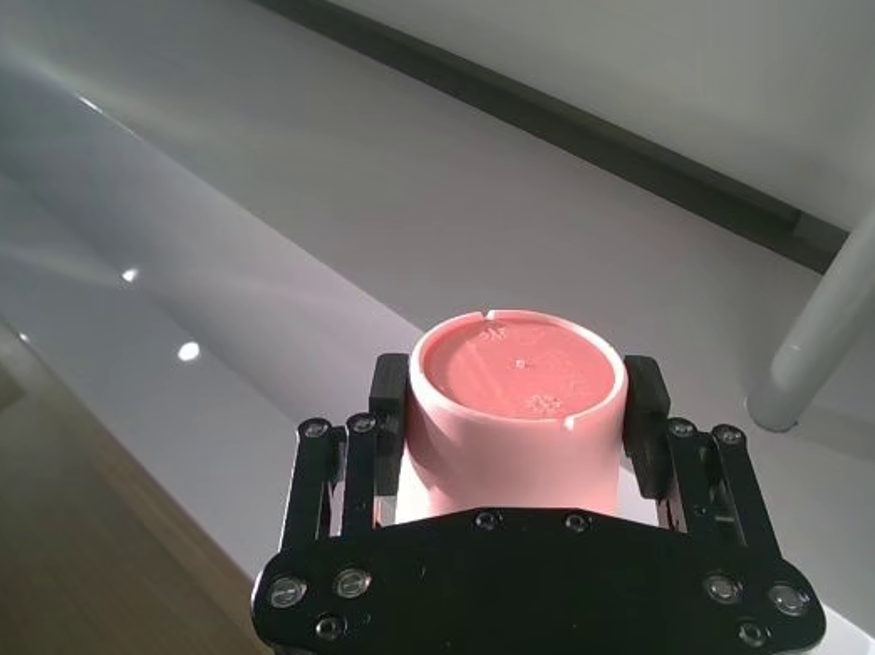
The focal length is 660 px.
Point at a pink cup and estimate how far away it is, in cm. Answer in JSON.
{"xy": [517, 389], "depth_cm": 16.0}
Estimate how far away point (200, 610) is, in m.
1.072
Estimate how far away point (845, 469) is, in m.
0.600
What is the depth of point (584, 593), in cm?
10.4
